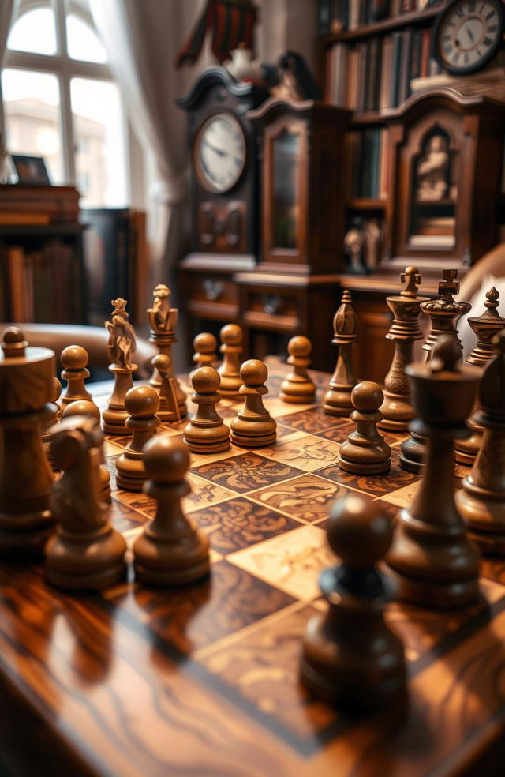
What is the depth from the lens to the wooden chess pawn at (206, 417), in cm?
48.6
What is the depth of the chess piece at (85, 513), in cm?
34.6
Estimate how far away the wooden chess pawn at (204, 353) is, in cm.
60.3
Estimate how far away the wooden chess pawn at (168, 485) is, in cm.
34.7
